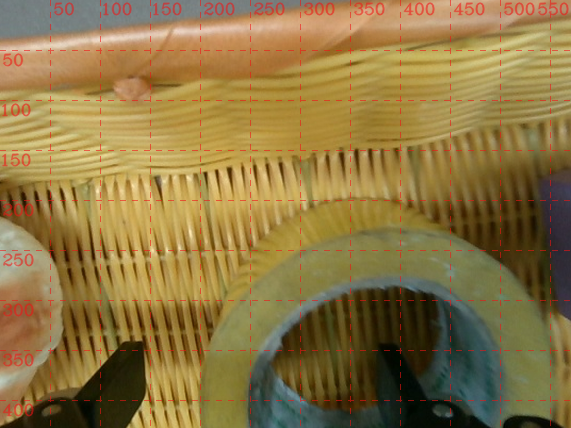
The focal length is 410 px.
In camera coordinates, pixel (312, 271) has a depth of 118 millimeters.
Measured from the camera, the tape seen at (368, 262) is 117 millimeters away.
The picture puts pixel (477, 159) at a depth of 160 millimeters.
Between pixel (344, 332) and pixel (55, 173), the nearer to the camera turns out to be pixel (55, 173).
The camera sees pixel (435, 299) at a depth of 173 millimeters.
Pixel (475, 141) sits 158 millimeters from the camera.
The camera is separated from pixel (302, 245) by 121 millimeters.
